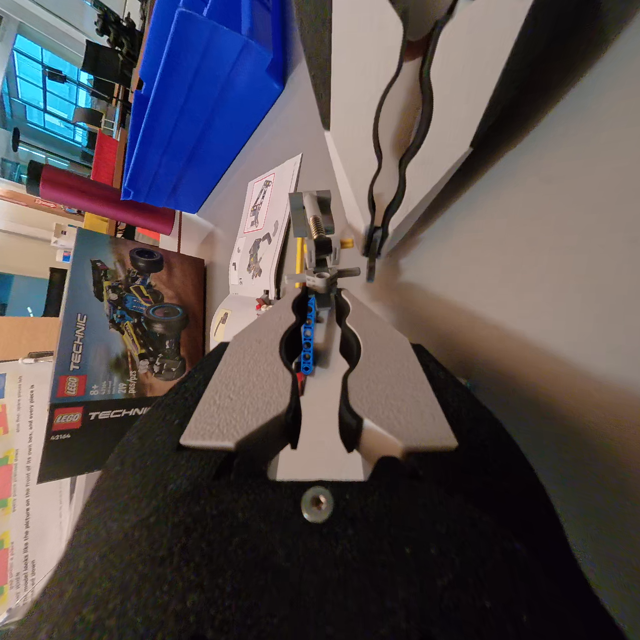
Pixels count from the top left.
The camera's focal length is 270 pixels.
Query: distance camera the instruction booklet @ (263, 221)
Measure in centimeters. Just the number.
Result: 27.7
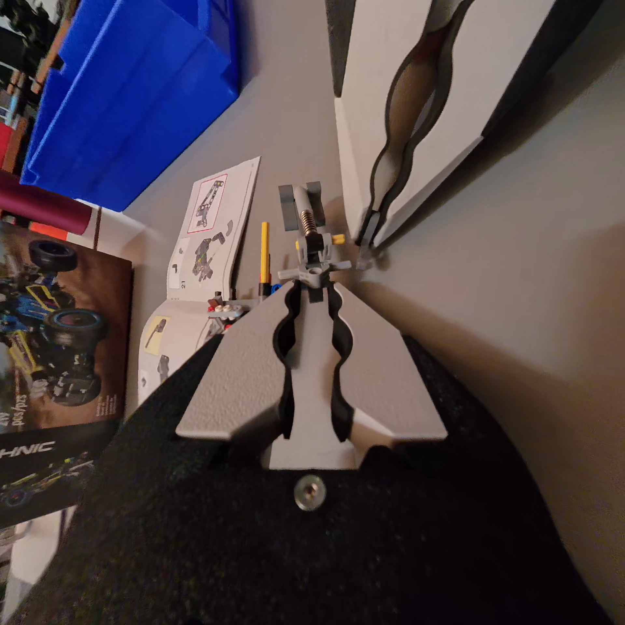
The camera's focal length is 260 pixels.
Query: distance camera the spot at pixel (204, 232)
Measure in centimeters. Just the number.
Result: 25.4
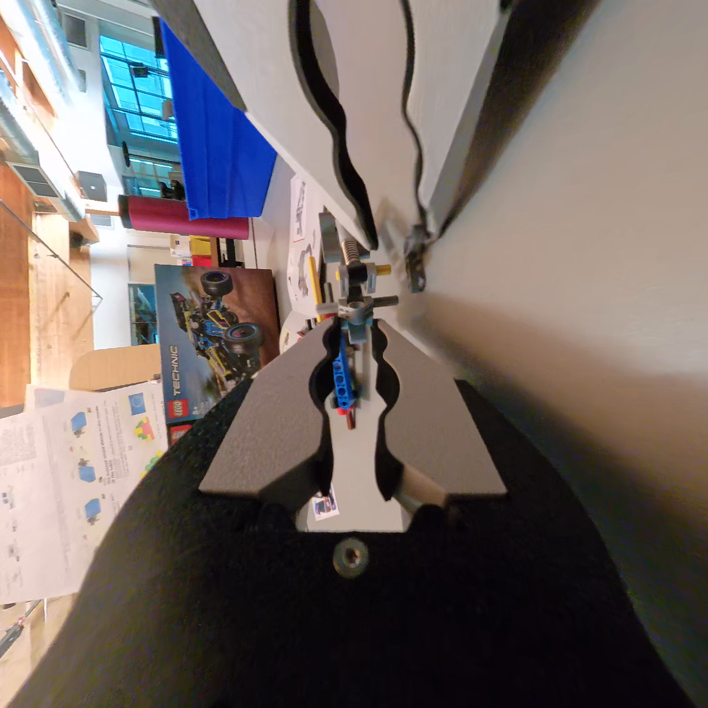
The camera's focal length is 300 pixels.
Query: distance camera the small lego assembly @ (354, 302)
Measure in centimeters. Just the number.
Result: 13.5
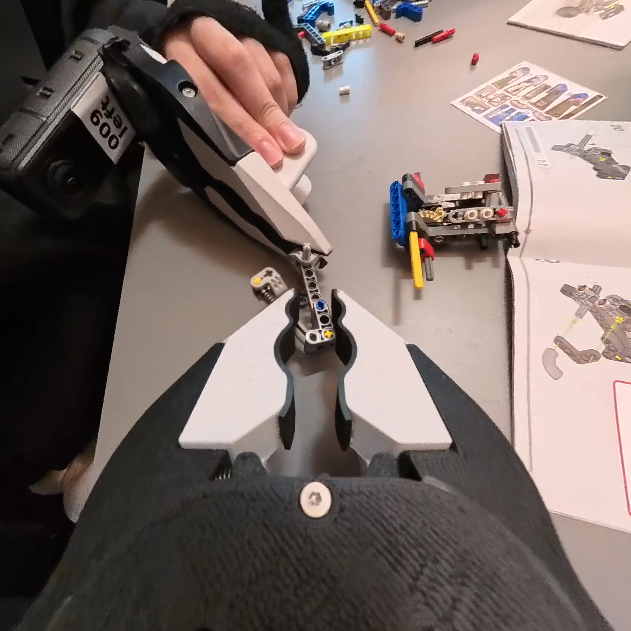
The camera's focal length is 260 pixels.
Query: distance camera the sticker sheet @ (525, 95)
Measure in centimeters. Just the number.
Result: 22.3
